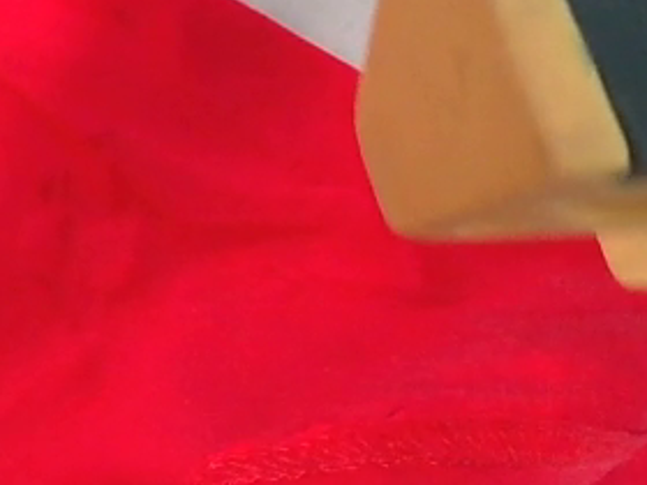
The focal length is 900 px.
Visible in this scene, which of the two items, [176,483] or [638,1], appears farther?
[176,483]

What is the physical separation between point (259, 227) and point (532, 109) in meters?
0.223

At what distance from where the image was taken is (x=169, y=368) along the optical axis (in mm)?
271

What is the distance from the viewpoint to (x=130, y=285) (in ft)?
0.930

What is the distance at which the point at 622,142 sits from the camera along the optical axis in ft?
0.207

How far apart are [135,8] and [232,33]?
0.121 feet

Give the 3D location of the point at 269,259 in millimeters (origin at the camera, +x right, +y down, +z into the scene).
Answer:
(-18, 6, 284)

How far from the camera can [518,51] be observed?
2.56 inches

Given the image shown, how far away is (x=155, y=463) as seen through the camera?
0.256 m

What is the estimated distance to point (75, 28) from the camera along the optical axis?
31.3cm

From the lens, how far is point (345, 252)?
0.282 m

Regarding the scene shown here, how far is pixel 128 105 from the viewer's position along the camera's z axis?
0.988ft

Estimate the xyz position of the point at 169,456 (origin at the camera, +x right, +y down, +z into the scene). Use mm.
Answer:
(-45, 62, 256)

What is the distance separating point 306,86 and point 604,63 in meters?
0.242

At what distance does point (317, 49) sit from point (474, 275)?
0.091 metres

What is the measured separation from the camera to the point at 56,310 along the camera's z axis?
281 millimetres

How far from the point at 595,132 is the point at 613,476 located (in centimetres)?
22.3

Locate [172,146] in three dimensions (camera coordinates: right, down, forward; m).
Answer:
(-0.050, -0.031, 0.294)
